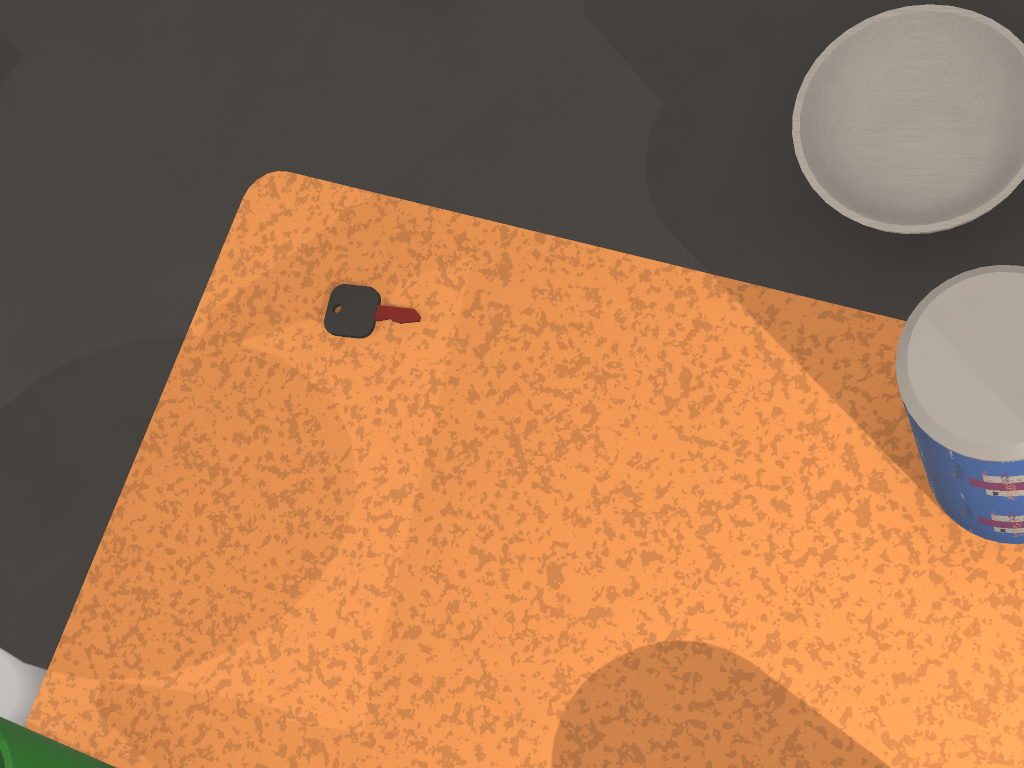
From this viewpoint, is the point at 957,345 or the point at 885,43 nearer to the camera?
the point at 957,345

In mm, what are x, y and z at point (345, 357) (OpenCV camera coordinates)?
(-72, -11, 779)

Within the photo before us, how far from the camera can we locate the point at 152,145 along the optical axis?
33.27 inches

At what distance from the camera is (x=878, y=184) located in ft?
2.386

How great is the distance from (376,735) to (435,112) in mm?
276

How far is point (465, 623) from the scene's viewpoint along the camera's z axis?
72.5cm

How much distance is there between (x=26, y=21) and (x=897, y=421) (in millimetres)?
476

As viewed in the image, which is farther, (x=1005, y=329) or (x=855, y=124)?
(x=855, y=124)

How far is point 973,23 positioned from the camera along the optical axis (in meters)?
0.711

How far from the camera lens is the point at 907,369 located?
57.8 centimetres

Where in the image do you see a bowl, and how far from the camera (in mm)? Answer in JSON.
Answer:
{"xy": [914, 119], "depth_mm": 731}

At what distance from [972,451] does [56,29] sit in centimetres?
52.4

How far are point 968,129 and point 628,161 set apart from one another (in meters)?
0.141

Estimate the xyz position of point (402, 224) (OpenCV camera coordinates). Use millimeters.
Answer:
(-48, -70, 791)

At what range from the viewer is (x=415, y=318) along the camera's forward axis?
772 millimetres

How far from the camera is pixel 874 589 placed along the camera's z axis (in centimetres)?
68.1

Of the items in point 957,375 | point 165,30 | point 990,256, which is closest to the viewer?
point 957,375

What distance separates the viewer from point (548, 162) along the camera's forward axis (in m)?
0.780
